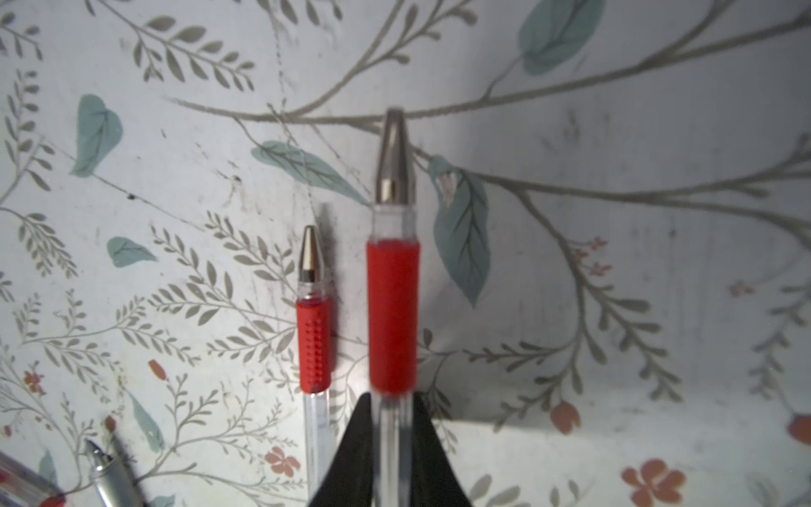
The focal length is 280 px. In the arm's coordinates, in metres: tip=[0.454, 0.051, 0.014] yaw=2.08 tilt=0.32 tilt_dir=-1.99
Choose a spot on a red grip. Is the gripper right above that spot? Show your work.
Red grip: pixel (314, 312)
Spot straight below the gripper: (394, 411)
Error right in the picture ≈ -0.024 m
Error up in the picture ≈ 0.034 m
Picture right, in the arm's axes = (cos(yaw), sin(yaw)) = (cos(2.08), sin(2.08)) = (-0.487, 0.873)
Picture up, in the arm's axes = (-sin(yaw), cos(yaw)) = (-0.873, -0.487)
Move = error right · picture right + error up · picture up = -0.024 · (-0.487, 0.873) + 0.034 · (-0.873, -0.487) = (-0.018, -0.038) m
New position = tip + move = (0.454, 0.051) + (-0.018, -0.038) = (0.436, 0.013) m
Distance to move = √((-0.018)² + (-0.038)²) = 0.042 m
Lined up (within 0.02 m)? 0.042 ≥ 0.02, so no
